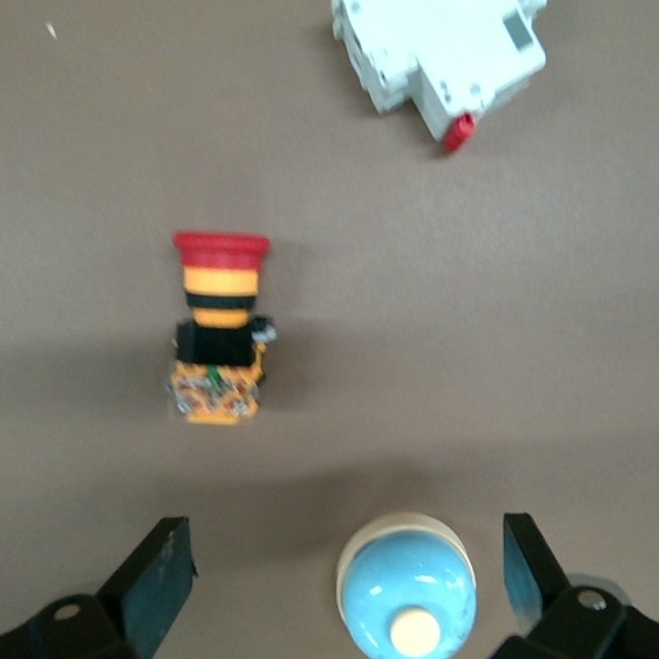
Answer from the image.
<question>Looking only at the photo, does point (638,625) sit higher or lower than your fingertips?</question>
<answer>Lower.</answer>
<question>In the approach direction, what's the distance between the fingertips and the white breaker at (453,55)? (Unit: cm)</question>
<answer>About 5.6 cm.</answer>
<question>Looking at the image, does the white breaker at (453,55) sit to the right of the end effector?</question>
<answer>Yes.</answer>
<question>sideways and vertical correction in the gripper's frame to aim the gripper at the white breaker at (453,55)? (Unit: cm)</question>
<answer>Right by 3.9 cm and up by 16.0 cm.</answer>
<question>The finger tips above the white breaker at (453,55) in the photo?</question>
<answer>No.</answer>
